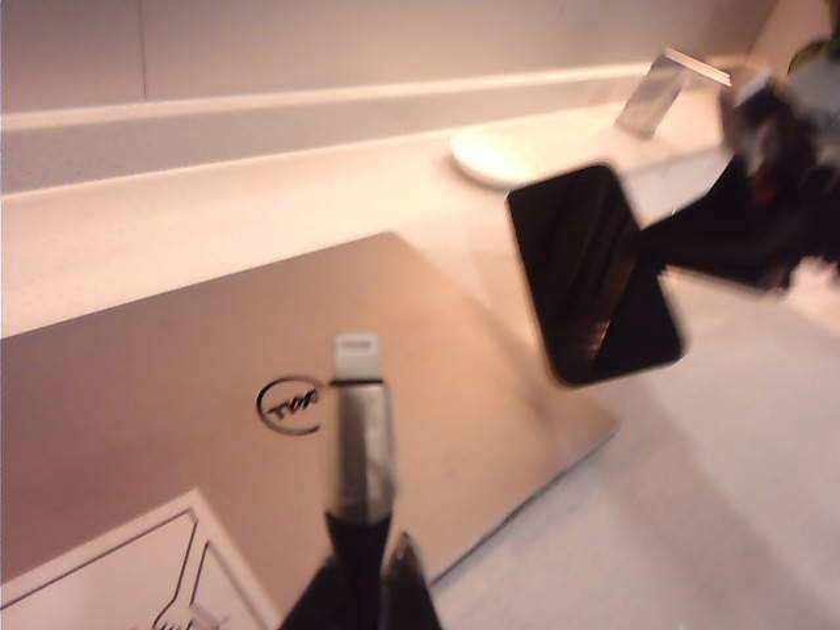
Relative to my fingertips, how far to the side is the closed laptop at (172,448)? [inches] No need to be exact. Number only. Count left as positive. 4
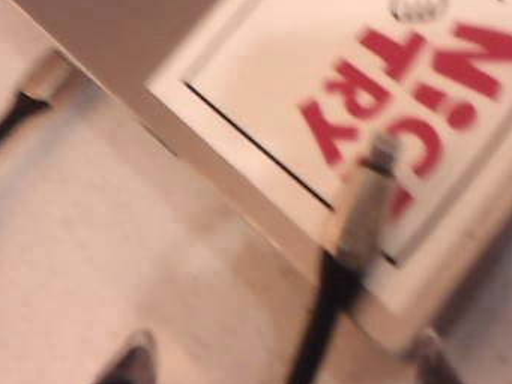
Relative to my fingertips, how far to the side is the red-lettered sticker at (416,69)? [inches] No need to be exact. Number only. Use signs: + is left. -1
